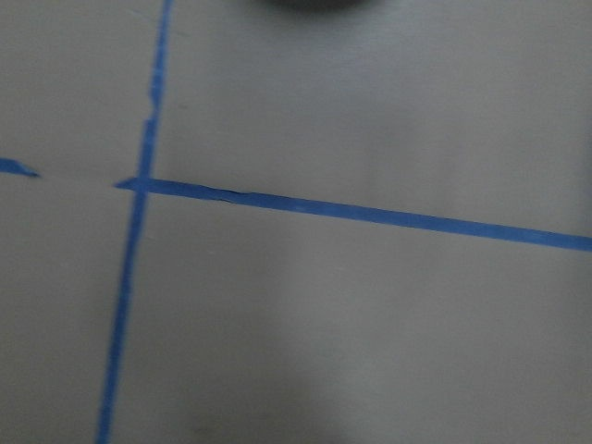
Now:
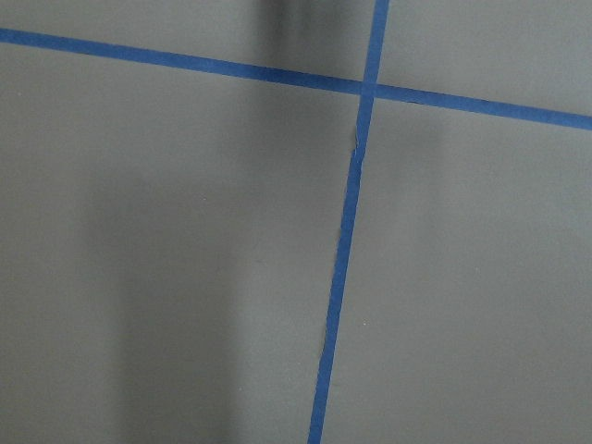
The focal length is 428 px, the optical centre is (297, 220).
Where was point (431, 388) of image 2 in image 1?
out of view
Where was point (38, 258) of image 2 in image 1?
[351, 432]
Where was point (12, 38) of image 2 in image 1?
[334, 211]
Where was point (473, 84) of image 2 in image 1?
out of view
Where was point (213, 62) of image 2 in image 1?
[539, 234]
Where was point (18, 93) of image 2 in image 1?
[338, 266]
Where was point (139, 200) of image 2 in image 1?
[457, 373]
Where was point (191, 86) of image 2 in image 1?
[516, 258]
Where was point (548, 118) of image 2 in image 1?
out of view
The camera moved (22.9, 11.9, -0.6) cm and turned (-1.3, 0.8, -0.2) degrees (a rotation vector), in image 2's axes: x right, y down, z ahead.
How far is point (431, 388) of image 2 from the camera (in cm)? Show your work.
Same point in image 1: out of view, so can't triangulate
Estimated depth ≈ 33.3 cm
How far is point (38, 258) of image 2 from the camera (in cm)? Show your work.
Same point in image 1: (351, 432)
Lens distortion: small
With the camera's turn undone = (351, 432) rotated by (1.3, -0.8, 0.2) degrees = (344, 420)
Parallax in x = 344 - 38 = 306 px
Pixels from centre = 344 - 297 = 47 px
Depth = (focal length × move right - pixels from centre × move ahead) / parallax = (428 × 22.9 - 47 × (-0.6)) / 306 = (9801.2 - (-28.2)) / 306 = 9829.4 / 306 = 32.1 cm
